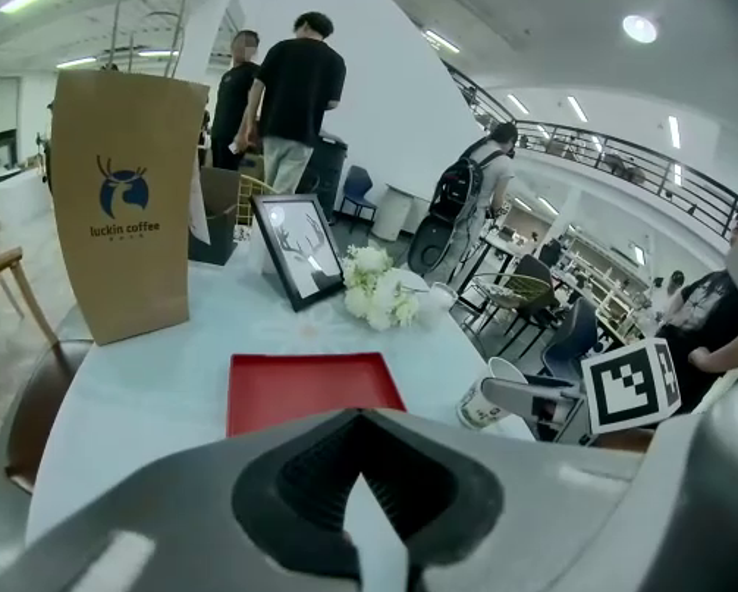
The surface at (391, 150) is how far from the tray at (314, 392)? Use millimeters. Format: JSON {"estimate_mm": 3201}
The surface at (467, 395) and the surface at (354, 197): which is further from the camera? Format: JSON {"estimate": "surface at (354, 197)"}
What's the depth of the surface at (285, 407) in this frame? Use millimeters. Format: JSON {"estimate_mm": 212}
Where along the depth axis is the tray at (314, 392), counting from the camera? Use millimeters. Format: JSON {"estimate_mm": 239}
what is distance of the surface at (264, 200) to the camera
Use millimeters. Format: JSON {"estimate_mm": 325}
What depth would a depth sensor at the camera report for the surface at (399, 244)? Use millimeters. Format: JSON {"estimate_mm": 3149}
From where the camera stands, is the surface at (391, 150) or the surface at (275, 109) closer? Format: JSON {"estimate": "surface at (275, 109)"}
